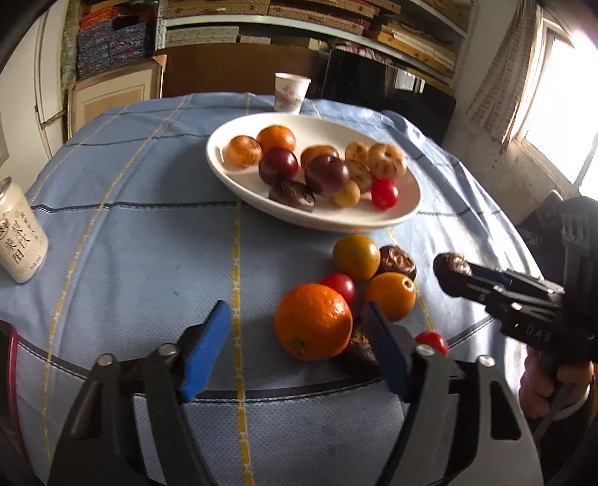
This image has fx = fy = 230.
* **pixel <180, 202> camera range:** 20.4 cm
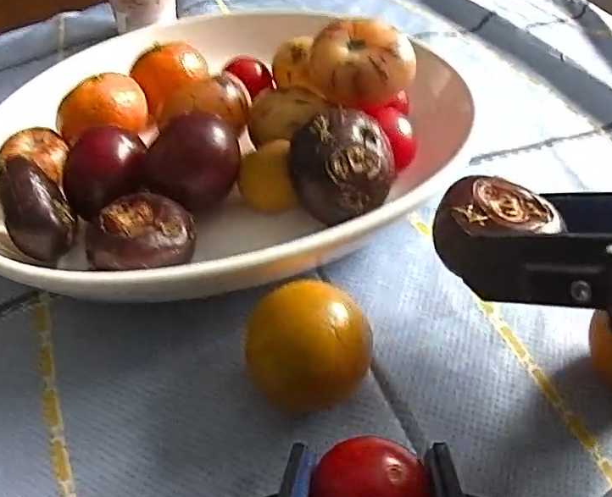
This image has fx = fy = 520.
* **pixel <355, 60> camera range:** 20.5 cm
